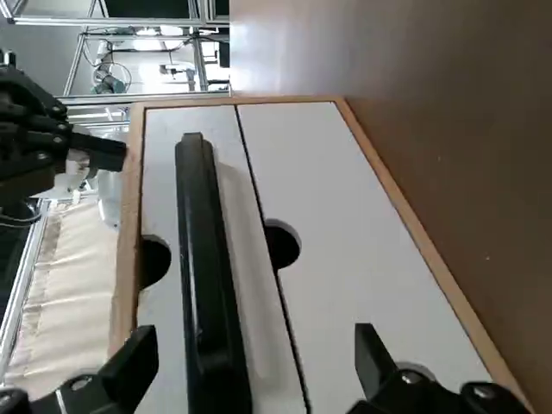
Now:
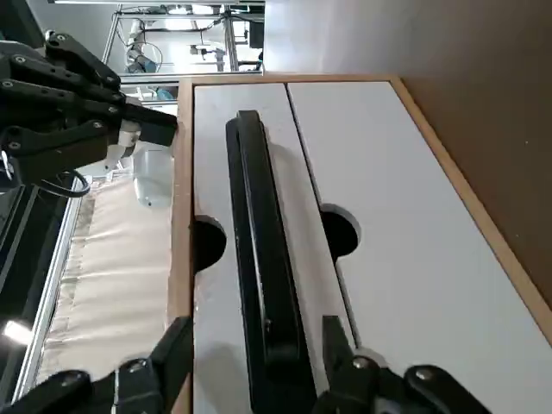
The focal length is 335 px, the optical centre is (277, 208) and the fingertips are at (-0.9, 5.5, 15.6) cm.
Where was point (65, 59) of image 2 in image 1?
[8, 91]
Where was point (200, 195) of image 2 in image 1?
[147, 215]
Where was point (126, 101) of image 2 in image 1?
[72, 130]
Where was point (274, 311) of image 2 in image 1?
[207, 321]
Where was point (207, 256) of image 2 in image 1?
[152, 274]
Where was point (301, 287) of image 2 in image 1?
[242, 298]
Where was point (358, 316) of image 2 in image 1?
[295, 323]
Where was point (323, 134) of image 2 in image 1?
[269, 153]
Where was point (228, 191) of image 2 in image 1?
[176, 210]
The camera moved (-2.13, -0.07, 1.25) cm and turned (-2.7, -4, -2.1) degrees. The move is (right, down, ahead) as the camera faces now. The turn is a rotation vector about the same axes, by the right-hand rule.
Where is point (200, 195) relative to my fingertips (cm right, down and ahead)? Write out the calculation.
Match in image 1: (147, 215)
Lens distortion: small
Without the rotation = (147, 215) rotated by (2.7, 4, 2.1) degrees = (173, 195)
Parallax in x = 173 - 200 = -27 px
Pixels from centre = 173 - 277 = -104 px
Depth = (focal length * move right - pixels from centre * move ahead) / parallax = (335 * (-2.13) - (-104) * 1.25) / (-27) = (-713.55 - (-130)) / (-27) = -583.55 / (-27) = 21.6 cm
Right of the camera = (x - centre x) * depth / focal length = (200 - 277) * 21.6 / 335 = -5.0 cm
Down from the camera = (y - centre y) * depth / focal length = (195 - 208) * 21.6 / 335 = -0.8 cm
Offset = (right, down, depth) - fingertips = (-5.0, -0.8, 21.6) - (-0.9, 5.5, 15.6) = (-4.1, -6.3, 6.0) cm
Would the fingertips close on that exact spot? no
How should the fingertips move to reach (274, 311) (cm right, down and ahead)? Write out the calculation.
Match in image 1: (207, 321)
Lens distortion: small
Without the rotation = (207, 321) rotated by (2.7, 4, 2.1) degrees = (228, 300)
Parallax in x = 228 - 274 = -46 px
Pixels from centre = 228 - 277 = -49 px
Depth = (focal length * move right - pixels from centre * move ahead) / parallax = (335 * (-2.13) - (-49) * 1.25) / (-46) = (-713.55 - (-61.25)) / (-46) = -652.3 / (-46) = 14.2 cm
Right of the camera = (x - centre x) * depth / focal length = (274 - 277) * 14.2 / 335 = -0.1 cm
Down from the camera = (y - centre y) * depth / focal length = (311 - 208) * 14.2 / 335 = 4.4 cm
Offset = (right, down, depth) - fingertips = (-0.1, 4.4, 14.2) - (-0.9, 5.5, 15.6) = (0.8, -1.1, -1.4) cm
Would the fingertips close on that exact spot? maybe
